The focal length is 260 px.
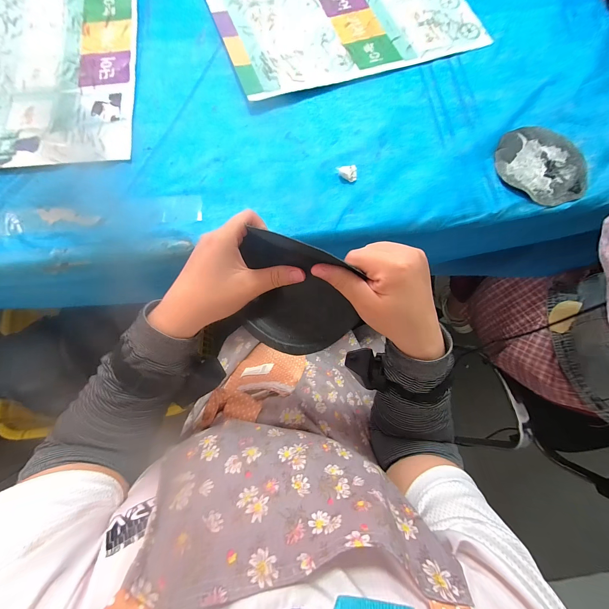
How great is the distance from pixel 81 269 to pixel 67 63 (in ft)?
1.254

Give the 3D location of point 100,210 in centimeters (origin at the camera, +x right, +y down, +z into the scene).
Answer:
(-30.6, -14.2, 39.6)

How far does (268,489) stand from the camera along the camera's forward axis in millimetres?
220

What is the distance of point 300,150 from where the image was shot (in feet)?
1.390

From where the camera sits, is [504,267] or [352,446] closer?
[352,446]

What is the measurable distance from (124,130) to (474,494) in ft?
2.218

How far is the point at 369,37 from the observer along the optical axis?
1.587 feet

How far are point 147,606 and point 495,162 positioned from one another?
622 mm

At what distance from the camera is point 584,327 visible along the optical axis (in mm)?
476

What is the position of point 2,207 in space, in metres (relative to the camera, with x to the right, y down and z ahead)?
(-0.452, -0.145, 0.395)

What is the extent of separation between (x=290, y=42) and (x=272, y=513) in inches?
27.24

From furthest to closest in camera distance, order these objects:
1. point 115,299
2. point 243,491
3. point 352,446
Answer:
point 115,299 → point 352,446 → point 243,491

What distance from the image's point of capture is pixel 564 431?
61.6 centimetres

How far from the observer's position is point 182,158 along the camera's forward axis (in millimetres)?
417

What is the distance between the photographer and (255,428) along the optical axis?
0.307 m

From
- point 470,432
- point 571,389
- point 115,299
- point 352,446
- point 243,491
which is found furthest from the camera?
point 470,432

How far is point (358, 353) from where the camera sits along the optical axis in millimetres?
309

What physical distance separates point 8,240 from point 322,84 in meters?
0.540

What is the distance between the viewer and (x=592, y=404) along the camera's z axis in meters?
0.480

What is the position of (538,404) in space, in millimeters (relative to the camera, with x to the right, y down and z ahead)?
(578, 247, 653)

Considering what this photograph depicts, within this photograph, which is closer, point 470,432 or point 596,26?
point 596,26

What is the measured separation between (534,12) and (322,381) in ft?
2.621

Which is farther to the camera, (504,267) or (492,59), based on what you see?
(504,267)
